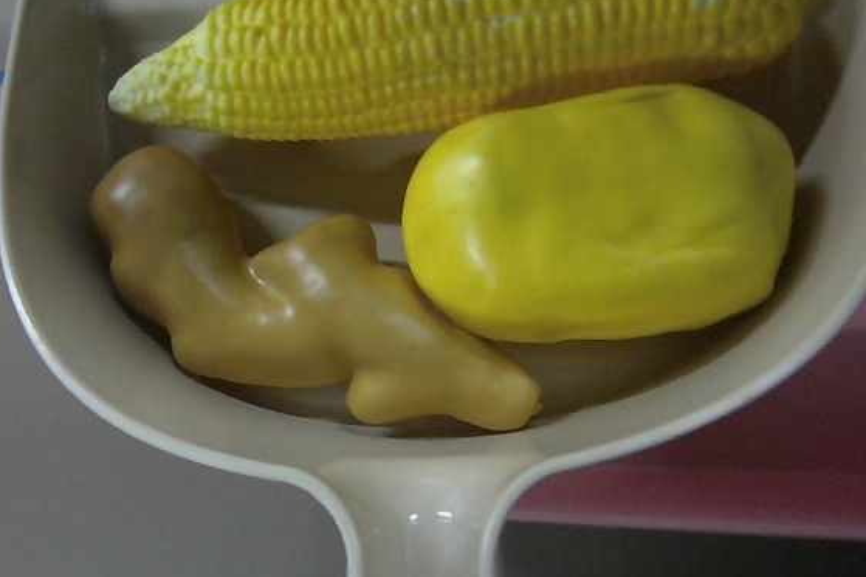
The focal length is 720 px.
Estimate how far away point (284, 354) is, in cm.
18.0
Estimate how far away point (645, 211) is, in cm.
14.9
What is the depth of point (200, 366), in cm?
18.7
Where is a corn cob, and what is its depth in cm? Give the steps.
Position in the image: (344, 51)
Edge pixels: (157, 52), (781, 52)
Size in pixels = 781 - 157 = 624 px
Real size ≈ 14.9 cm
Distance from the camera = focal length × real size / size in pixels = 720 × 14.9 / 624 = 17.2 cm
